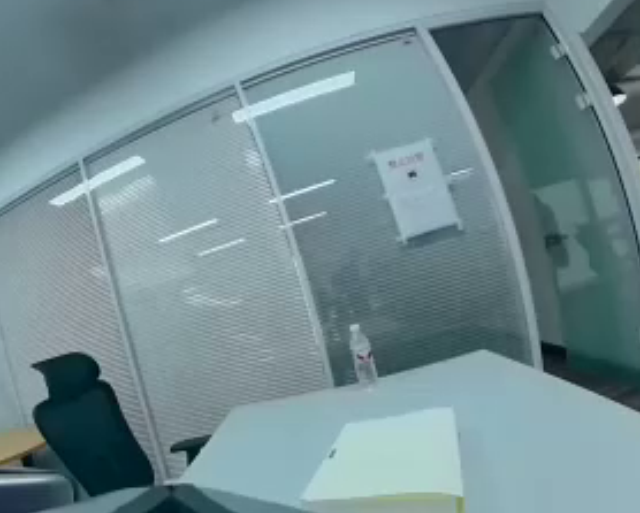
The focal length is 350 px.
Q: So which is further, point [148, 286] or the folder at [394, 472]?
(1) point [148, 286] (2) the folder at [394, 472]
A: 1
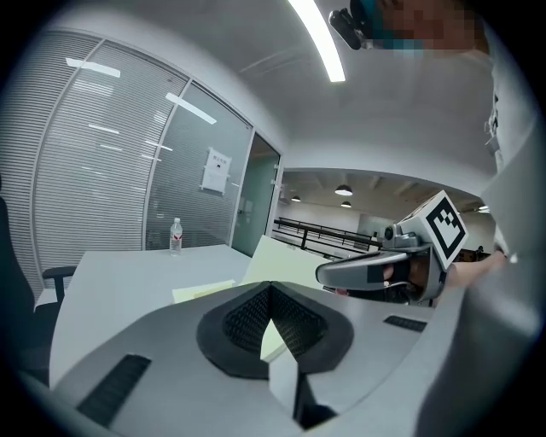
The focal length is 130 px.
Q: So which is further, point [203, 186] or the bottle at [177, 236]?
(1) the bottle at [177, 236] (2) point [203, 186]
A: 2
